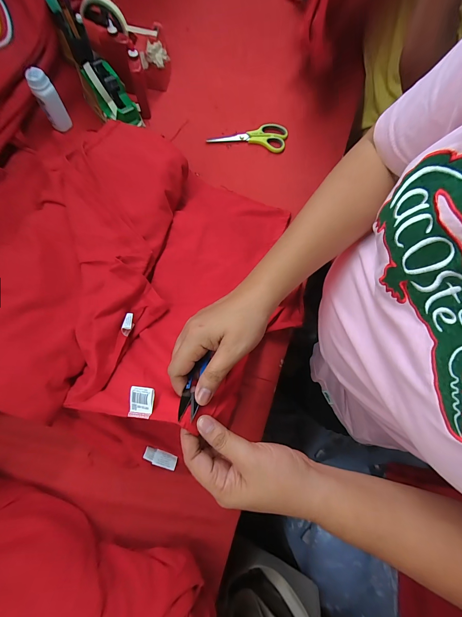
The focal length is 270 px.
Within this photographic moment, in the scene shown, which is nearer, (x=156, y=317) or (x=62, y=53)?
(x=156, y=317)

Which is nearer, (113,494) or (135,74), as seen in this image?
(113,494)

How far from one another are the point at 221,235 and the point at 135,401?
1.119ft

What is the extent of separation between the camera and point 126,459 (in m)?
0.40

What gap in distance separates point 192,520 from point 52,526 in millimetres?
196

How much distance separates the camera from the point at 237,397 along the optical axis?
45.8 cm

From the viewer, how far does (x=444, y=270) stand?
18.9cm

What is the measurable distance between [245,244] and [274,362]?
0.23 meters

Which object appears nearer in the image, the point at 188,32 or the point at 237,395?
the point at 237,395

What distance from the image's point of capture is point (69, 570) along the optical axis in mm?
342

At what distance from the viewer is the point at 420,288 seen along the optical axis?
0.21 m

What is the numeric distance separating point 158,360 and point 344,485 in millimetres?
258

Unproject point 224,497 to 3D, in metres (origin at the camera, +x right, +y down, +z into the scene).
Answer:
(-0.006, 0.174, 0.246)

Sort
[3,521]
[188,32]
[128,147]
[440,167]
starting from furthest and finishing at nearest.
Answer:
[188,32]
[128,147]
[3,521]
[440,167]

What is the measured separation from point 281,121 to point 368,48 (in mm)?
269

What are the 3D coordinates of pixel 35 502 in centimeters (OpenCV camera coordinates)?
(-28.3, 28.0, 38.4)

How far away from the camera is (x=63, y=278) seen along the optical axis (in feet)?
1.39

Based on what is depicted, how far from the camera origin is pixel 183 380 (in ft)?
0.93

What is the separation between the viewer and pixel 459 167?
0.18m

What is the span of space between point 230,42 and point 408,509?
989 millimetres

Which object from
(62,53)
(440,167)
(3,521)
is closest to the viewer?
(440,167)

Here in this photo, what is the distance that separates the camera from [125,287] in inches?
16.55

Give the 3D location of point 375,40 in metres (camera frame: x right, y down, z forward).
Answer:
(0.334, -0.620, 0.616)
